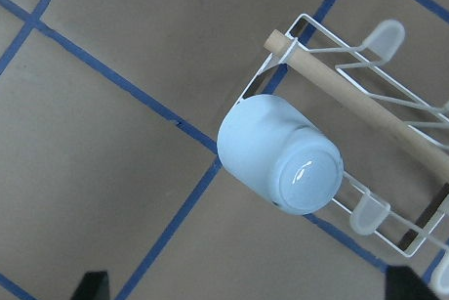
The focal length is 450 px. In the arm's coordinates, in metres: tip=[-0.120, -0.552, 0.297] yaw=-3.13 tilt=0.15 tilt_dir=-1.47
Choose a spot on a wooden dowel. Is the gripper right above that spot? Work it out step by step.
Wooden dowel: pixel (301, 61)
Where the gripper would land: (228, 182)
Error right in the picture: about 0.044 m
Error up in the picture: about 0.094 m
Picture right, in the arm's axes = (cos(yaw), sin(yaw)) = (cos(-3.13), sin(-3.13)) = (-1.000, -0.012)
Picture up, in the arm's axes = (-sin(yaw), cos(yaw)) = (0.012, -1.000)
Move = error right * picture right + error up * picture up = 0.044 * (-1.000, -0.012) + 0.094 * (0.012, -1.000) = (-0.043, -0.095) m
Target = tip + move = (-0.120, -0.552) + (-0.043, -0.095) = (-0.163, -0.647) m
Distance to move = sqrt((-0.043)^2 + (-0.095)^2) = 0.104 m
Lined up (within 0.02 m)? 0.104 >= 0.02, so no
